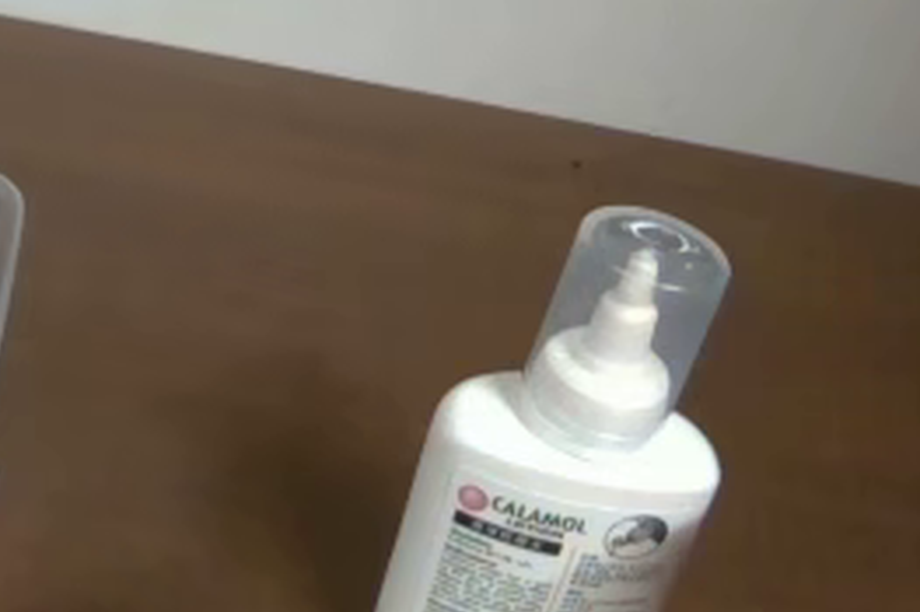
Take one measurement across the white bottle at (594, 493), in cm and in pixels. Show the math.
Actual size ~ 6.3 cm
Endpoints: (435, 418), (691, 539)
Size in pixels = sqrt((691 - 435)**2 + (539 - 418)**2) = 283 px
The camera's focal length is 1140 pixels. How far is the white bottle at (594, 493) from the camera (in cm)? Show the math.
Distance = focal length * actual size / size in pixels = 1140 * 6.3 / 283 = 25.4 cm
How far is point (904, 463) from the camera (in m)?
0.411
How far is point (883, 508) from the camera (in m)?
0.388
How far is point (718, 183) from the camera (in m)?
0.593
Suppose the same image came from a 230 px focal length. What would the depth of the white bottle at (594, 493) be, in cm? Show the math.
Distance = focal length * actual size / size in pixels = 230 * 6.3 / 283 = 5.1 cm
